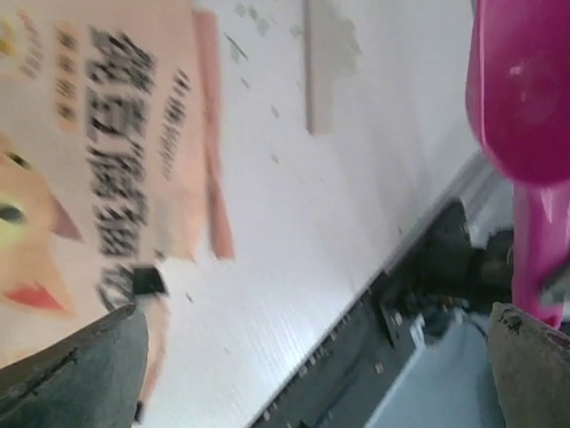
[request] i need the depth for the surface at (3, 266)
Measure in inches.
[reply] 10.3
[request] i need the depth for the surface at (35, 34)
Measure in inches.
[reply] 11.4
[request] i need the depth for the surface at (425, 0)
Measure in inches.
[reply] 24.6
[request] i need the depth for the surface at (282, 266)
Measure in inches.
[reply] 19.0
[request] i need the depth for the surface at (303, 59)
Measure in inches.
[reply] 19.2
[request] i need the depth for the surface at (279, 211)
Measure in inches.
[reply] 18.8
